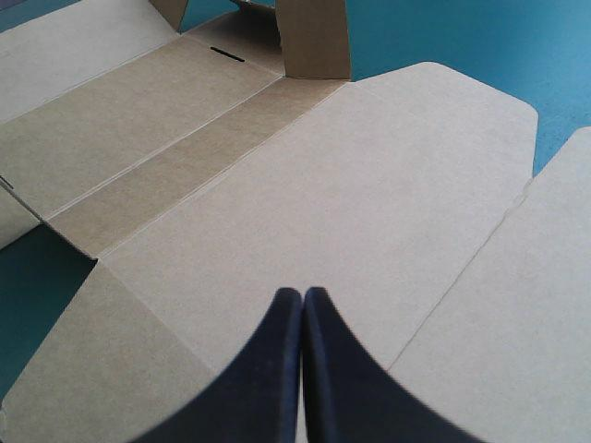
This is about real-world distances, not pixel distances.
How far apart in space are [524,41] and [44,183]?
0.516 meters

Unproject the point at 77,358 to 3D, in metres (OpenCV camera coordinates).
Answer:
(-0.130, 0.094, 0.274)

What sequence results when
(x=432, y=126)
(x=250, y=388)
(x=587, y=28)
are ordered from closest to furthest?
(x=250, y=388) < (x=432, y=126) < (x=587, y=28)

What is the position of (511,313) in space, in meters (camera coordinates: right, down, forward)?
(0.133, 0.070, 0.284)

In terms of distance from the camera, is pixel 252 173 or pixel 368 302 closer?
pixel 368 302

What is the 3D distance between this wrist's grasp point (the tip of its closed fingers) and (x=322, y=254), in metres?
0.200

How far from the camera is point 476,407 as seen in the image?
0.246 meters

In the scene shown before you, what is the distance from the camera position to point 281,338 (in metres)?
0.091

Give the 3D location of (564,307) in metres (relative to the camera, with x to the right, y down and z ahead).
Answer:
(0.167, 0.067, 0.286)

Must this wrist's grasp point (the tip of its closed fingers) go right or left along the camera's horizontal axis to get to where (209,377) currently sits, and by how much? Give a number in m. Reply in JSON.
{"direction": "left", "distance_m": 0.050}

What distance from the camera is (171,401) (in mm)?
254

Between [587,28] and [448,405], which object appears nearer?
[448,405]

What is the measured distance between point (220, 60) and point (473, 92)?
27.5 centimetres

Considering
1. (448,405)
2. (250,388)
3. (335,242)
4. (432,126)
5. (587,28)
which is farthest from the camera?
(587,28)

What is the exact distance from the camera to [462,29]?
1.818 ft

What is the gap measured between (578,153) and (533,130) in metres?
0.042

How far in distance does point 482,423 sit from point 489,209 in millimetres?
159

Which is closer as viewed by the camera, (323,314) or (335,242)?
(323,314)

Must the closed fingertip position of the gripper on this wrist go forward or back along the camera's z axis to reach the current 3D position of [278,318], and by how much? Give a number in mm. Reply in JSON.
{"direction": "back", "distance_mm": 23}

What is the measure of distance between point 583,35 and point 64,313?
1.944ft

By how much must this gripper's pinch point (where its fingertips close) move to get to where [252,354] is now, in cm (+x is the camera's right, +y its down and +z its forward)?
(-0.9, -0.3, -3.7)

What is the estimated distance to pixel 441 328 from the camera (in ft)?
0.914

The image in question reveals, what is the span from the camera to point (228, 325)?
285mm

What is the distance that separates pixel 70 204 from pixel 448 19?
1.582ft

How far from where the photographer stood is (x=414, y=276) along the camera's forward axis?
30.5 centimetres

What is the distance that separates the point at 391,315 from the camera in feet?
0.938

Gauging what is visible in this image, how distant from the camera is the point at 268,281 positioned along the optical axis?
306 millimetres
